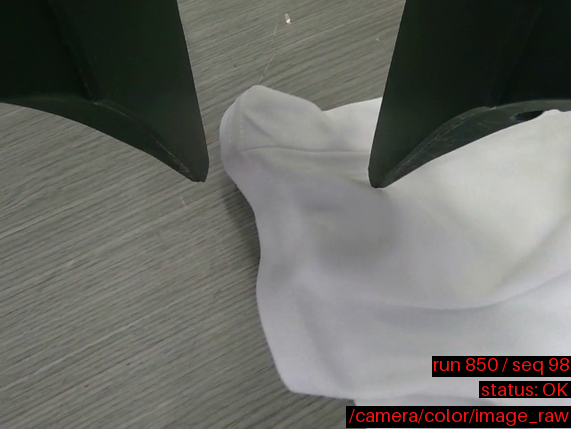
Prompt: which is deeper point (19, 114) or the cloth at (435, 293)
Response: Point (19, 114).

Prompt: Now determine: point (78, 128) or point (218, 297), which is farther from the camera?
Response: Point (78, 128).

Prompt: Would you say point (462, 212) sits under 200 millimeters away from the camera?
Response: Yes.

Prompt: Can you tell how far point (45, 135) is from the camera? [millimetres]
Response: ~185 millimeters.

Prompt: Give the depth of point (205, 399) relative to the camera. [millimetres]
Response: ~143 millimeters.

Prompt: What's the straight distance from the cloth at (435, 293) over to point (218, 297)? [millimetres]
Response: ~92 millimeters.

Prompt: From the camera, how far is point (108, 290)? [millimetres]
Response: ~158 millimeters.

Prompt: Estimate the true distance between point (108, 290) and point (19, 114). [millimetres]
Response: ~115 millimeters.

